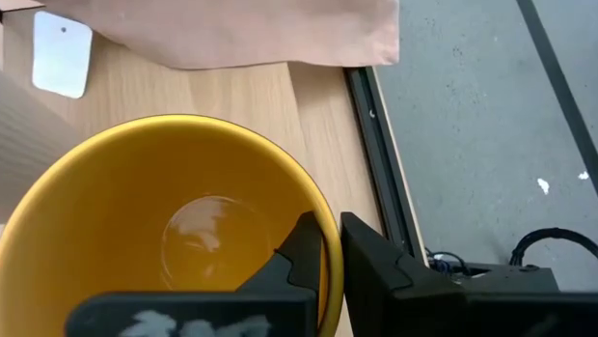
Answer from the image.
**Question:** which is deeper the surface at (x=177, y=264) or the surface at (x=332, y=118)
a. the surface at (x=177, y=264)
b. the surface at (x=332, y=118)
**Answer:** b.

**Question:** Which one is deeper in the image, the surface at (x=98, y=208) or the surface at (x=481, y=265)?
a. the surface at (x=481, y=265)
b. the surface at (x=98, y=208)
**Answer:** a.

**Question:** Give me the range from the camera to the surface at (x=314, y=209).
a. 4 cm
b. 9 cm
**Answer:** b.

